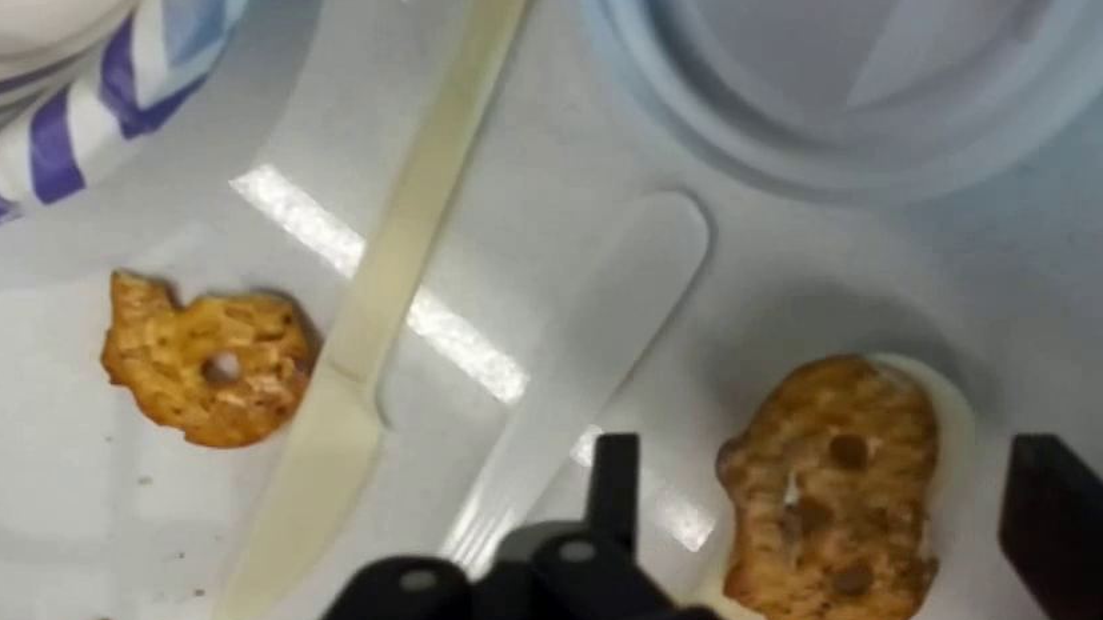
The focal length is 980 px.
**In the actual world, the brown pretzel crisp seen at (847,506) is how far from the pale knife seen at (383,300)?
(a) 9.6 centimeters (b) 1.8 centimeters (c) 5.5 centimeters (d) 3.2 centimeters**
a

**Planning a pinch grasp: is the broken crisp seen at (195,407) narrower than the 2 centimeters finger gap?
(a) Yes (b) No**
b

